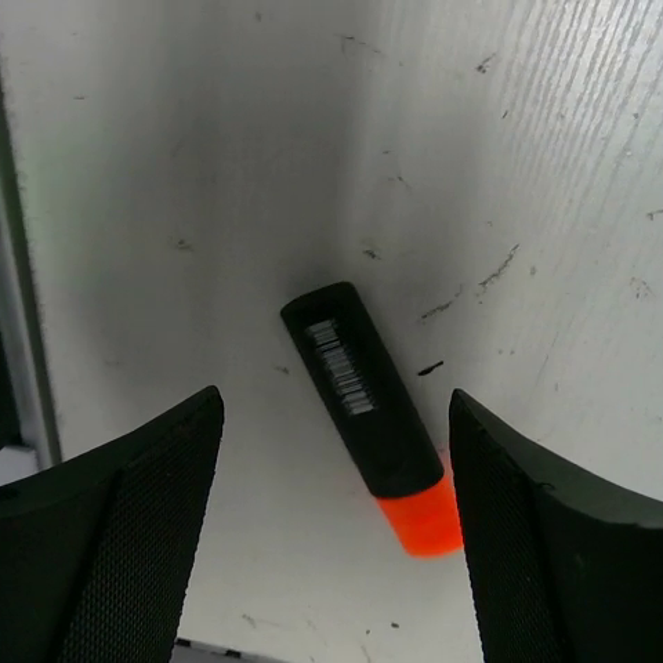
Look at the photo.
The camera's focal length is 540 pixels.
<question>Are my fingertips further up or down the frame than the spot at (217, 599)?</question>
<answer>Up.</answer>
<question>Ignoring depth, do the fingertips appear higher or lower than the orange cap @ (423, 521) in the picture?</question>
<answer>Higher.</answer>
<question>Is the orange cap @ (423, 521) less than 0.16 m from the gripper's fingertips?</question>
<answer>Yes.</answer>
